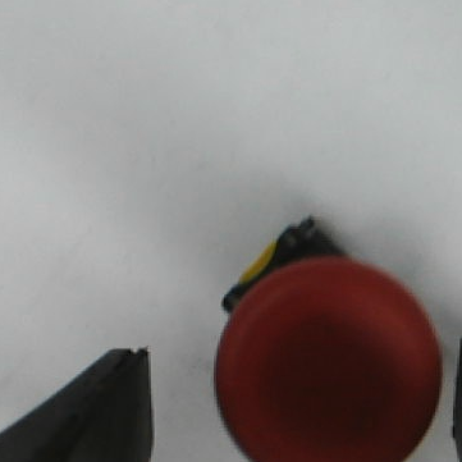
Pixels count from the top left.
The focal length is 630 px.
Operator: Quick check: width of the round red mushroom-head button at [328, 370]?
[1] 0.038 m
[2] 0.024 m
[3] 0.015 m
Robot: 1
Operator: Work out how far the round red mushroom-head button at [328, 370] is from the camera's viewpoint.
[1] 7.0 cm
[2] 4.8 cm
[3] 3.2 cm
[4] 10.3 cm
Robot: 4
